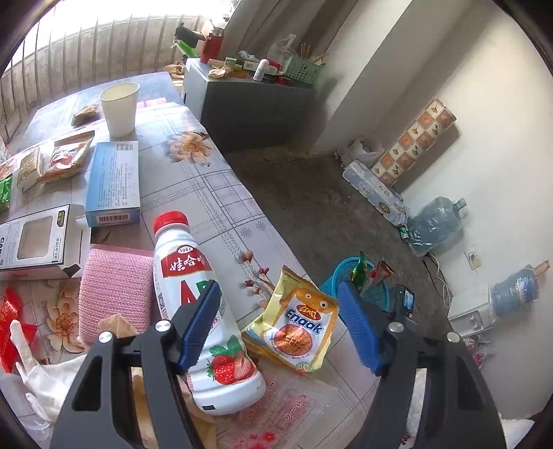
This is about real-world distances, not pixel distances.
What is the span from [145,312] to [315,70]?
1.139 m

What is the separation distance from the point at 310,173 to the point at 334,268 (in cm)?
55.9

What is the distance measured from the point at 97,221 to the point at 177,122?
0.250 metres

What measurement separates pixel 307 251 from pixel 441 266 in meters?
1.211

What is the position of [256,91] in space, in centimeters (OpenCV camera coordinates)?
(-8.2, -59.4, 74.7)

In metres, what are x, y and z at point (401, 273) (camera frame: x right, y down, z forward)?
(0.724, 0.236, 1.054)

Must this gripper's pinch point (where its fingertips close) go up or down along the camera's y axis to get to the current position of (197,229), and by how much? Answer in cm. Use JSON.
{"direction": "up", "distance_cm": 3.8}

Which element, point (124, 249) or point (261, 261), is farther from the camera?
point (261, 261)

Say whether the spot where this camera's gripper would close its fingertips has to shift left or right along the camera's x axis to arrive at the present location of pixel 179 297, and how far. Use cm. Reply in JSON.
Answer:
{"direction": "left", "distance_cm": 7.6}

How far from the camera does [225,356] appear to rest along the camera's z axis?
13.6 centimetres

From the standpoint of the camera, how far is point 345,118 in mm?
1077

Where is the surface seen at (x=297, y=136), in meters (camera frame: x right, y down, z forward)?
(0.136, -0.610, 1.254)

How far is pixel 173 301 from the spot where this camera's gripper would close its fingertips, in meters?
0.085

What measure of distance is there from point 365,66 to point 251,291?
1.102m

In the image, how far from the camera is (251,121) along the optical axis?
89.7 cm

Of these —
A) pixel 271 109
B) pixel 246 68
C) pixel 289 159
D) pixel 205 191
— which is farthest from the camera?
pixel 289 159

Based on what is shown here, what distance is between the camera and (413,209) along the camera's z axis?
134.6 cm

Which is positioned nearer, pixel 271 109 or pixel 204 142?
pixel 204 142

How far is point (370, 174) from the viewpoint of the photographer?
4.086ft

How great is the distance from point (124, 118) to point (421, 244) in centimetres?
152.4

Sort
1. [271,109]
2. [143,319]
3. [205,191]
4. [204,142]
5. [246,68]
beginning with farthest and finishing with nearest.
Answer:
[271,109], [246,68], [204,142], [205,191], [143,319]

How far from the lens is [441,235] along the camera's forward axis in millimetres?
1029

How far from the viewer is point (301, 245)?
886 millimetres

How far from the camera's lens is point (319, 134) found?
44.07 inches

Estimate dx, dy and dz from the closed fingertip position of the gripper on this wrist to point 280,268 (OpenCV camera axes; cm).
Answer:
(0.6, 1.0, 12.6)

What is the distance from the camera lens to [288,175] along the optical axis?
1.080 meters

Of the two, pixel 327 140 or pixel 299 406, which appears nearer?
pixel 299 406
